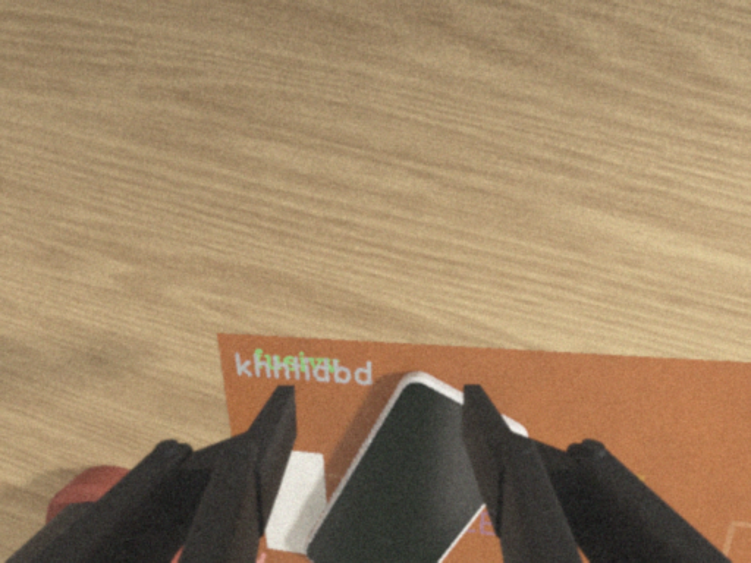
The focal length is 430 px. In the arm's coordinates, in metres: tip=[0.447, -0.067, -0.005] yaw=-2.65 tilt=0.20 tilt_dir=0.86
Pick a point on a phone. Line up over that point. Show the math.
Phone: pixel (404, 484)
Going straight down, the gripper lands at: (412, 309)
Gap right in the image ≈ -0.001 m
Gap up in the image ≈ -0.096 m
Image right, in the arm's axes = (cos(yaw), sin(yaw)) = (cos(-2.65), sin(-2.65)) = (-0.882, -0.472)
Image up, in the arm's axes = (-sin(yaw), cos(yaw)) = (0.472, -0.882)
Move = gap right × image right + gap up × image up = -0.001 × (-0.882, -0.472) + (-0.096) × (0.472, -0.882) = (-0.044, 0.085) m
Target = tip + move = (0.447, -0.067) + (-0.044, 0.085) = (0.403, 0.018) m
Length of the move = √((-0.044)² + 0.085²) = 0.096 m
Lined up to begin with (within 0.02 m)? 0.096 ≥ 0.02, so no
